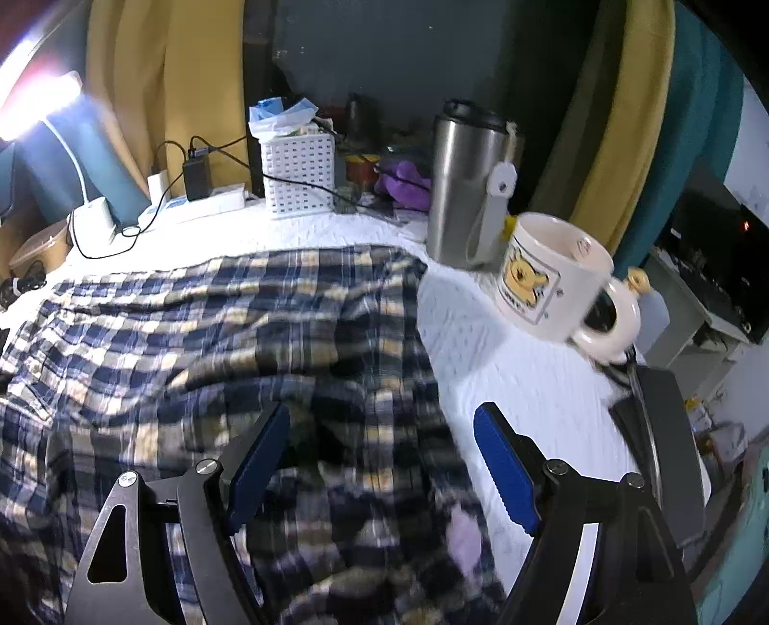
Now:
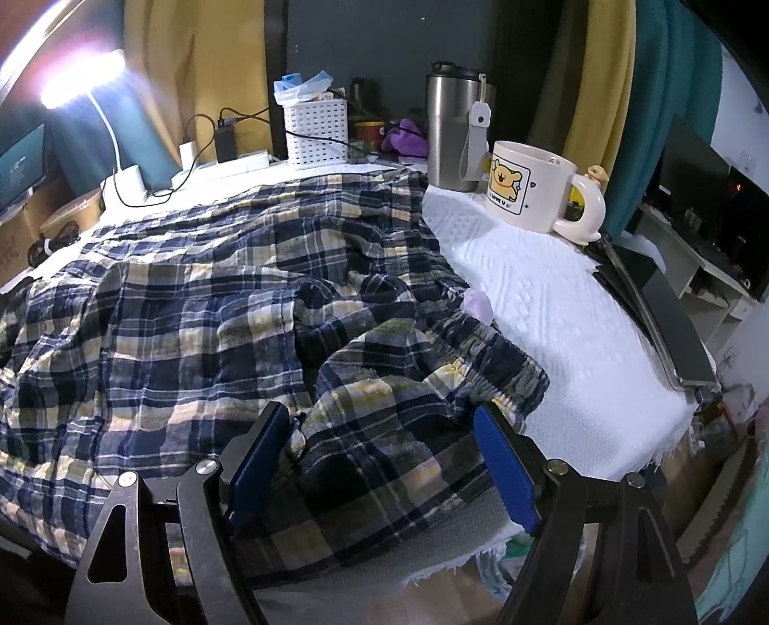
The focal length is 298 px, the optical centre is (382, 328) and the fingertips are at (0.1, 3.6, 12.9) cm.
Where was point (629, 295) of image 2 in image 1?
[642, 437]
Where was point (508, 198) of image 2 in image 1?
[525, 302]
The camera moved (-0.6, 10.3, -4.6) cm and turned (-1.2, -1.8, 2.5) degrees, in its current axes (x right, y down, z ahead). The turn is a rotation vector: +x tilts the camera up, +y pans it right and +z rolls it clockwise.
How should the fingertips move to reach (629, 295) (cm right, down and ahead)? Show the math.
In image 1: (642, 437)
Lens distortion: too large to triangulate
Estimated depth ≈ 18.9 cm
Right of the camera ≈ 21.4 cm
Down from the camera ≈ -2.8 cm
From the fingertips = (right, down, depth) - fingertips = (21.4, -2.8, 18.9) - (0.1, 3.6, 12.9) = (21.3, -6.4, 6.0) cm
Between the fingers? no
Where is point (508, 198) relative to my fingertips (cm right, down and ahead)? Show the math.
In image 1: (525, 302)
Lens distortion: too large to triangulate
Estimated depth ≈ 26.7 cm
Right of the camera ≈ 13.1 cm
Down from the camera ≈ -13.4 cm
From the fingertips = (right, down, depth) - fingertips = (13.1, -13.4, 26.7) - (0.1, 3.6, 12.9) = (13.0, -17.0, 13.8) cm
Between the fingers? no
